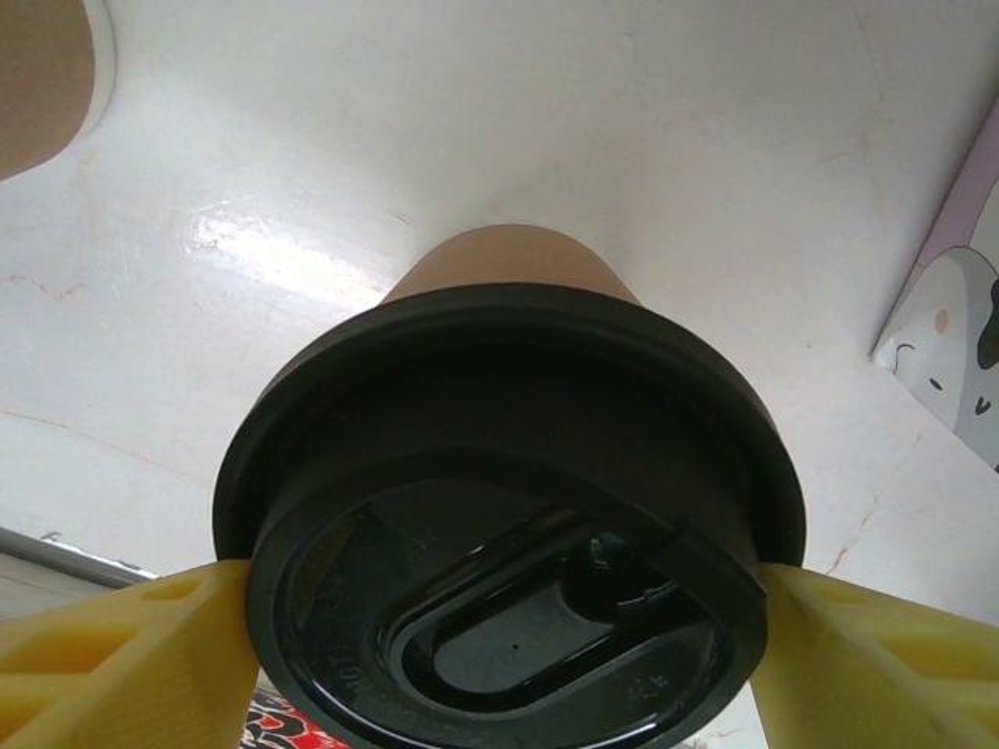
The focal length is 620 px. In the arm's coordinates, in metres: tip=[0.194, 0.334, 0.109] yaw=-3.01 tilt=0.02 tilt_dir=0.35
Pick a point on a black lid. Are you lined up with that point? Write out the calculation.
Black lid: pixel (508, 498)
Where the gripper would land: (505, 593)
Error right in the picture ≈ 0.001 m
Error up in the picture ≈ 0.027 m
Picture right, in the arm's axes = (cos(yaw), sin(yaw)) = (cos(-3.01), sin(-3.01)) = (-0.991, -0.131)
Picture up, in the arm's axes = (-sin(yaw), cos(yaw)) = (0.131, -0.991)
Move = error right × picture right + error up × picture up = 0.001 × (-0.991, -0.131) + 0.027 × (0.131, -0.991) = (0.003, -0.027) m
New position = tip + move = (0.194, 0.334) + (0.003, -0.027) = (0.197, 0.307) m
Length of the move = √(0.003² + (-0.027)²) = 0.027 m
Lined up (within 0.02 m)? 0.027 ≥ 0.02, so no
